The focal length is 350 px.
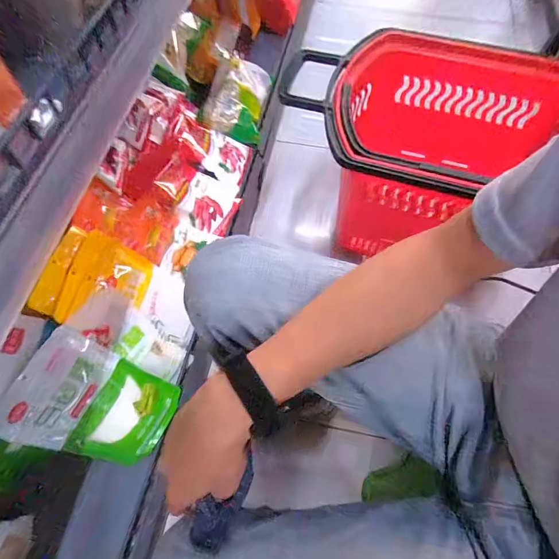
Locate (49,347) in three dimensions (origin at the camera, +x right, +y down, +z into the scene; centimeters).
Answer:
(-31.0, 9.2, 47.8)

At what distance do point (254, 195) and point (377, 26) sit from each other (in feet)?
2.955

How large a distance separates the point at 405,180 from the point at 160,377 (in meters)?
0.501

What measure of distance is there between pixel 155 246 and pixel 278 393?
1.560 ft

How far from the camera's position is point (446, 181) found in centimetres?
53.3

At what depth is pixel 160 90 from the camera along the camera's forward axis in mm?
741

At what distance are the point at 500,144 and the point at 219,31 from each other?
0.817m

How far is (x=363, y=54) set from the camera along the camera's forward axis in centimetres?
64.2

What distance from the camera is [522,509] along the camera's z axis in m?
0.312

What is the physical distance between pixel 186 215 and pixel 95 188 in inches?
6.37

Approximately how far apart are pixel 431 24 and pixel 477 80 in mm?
833

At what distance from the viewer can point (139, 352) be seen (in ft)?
1.858

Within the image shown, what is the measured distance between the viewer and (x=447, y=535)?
325 millimetres

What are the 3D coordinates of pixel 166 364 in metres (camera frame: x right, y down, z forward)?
(-0.188, 0.141, 0.592)

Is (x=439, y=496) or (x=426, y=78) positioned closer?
(x=439, y=496)

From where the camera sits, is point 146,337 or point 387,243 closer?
point 146,337

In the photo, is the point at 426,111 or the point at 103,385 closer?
the point at 103,385

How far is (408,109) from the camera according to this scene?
75.9 cm

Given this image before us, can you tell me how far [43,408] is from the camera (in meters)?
0.478

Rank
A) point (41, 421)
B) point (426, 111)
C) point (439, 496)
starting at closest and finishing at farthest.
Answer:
point (439, 496) < point (41, 421) < point (426, 111)

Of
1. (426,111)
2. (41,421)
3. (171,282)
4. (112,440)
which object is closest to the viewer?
(41,421)

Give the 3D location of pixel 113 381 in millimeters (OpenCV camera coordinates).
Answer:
(-245, 151, 526)

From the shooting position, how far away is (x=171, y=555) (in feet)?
1.056
